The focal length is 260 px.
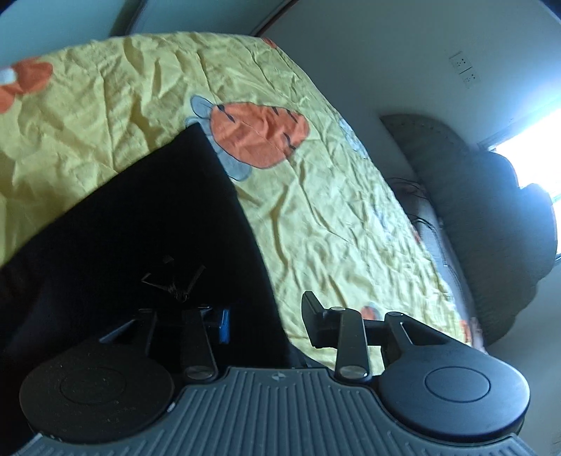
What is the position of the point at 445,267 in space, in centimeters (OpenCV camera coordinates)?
(68.9, 13.0, 92.1)

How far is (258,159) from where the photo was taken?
0.852 ft

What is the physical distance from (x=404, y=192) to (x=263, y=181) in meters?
1.114

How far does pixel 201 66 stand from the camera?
0.245 m

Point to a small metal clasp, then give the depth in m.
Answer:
(180, 294), 0.153 m

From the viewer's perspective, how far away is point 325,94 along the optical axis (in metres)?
1.151

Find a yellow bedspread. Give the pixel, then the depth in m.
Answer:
(315, 218), 0.303 m

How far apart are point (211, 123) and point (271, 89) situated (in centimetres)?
16.7

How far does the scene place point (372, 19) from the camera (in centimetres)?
82.8

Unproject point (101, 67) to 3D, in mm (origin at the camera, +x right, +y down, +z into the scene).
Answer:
(-152, -144, 149)

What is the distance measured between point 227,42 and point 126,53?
189 mm

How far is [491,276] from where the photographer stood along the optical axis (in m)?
1.265

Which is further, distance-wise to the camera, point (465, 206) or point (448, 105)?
point (465, 206)

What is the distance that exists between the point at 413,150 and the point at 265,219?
1.187 m

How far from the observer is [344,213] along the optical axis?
36.2cm

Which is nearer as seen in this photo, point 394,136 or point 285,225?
point 285,225

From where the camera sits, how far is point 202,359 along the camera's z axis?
6.5 cm

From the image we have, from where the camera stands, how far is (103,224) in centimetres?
13.0

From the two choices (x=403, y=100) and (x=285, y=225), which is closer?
(x=285, y=225)

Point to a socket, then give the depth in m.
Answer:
[464,68], 0.789 m
